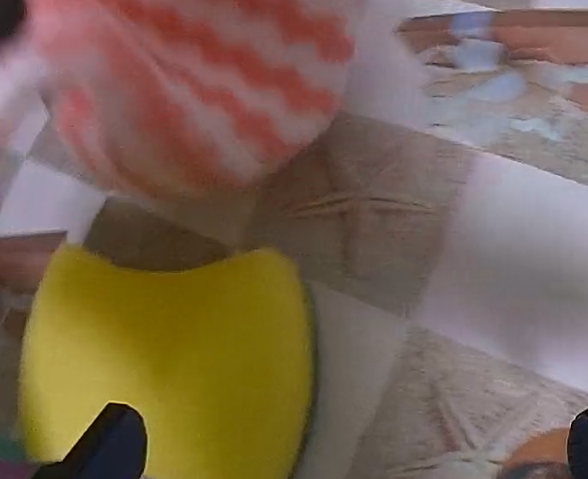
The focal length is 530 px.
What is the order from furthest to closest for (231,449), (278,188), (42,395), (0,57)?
(278,188) > (42,395) > (231,449) > (0,57)

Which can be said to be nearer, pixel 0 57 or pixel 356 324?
pixel 0 57

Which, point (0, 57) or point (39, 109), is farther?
point (39, 109)

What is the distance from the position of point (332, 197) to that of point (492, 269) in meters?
0.058

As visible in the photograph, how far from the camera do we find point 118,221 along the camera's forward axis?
20.4cm

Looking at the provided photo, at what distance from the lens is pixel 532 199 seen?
15.3cm

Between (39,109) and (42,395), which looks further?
(39,109)

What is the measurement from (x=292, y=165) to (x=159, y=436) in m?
0.102

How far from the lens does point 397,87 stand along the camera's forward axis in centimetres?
18.3

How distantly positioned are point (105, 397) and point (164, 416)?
2.1 centimetres

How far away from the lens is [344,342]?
0.159 meters

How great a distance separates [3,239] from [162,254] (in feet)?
0.324

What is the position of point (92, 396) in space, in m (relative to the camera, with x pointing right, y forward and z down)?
(-0.062, 0.147, 0.047)

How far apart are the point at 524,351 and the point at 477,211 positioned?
46 mm

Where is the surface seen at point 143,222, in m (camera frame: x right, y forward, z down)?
(-0.059, 0.200, -0.007)

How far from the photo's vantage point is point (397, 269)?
161mm

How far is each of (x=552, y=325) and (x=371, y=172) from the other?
0.077 metres

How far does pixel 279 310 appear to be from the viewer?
139 mm

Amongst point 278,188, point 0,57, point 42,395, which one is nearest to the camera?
point 0,57

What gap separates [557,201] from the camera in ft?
0.493

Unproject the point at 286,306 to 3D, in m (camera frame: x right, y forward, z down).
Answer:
(-0.002, 0.141, 0.018)

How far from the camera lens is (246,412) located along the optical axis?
0.133 m

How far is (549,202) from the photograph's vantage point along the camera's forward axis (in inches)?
5.96
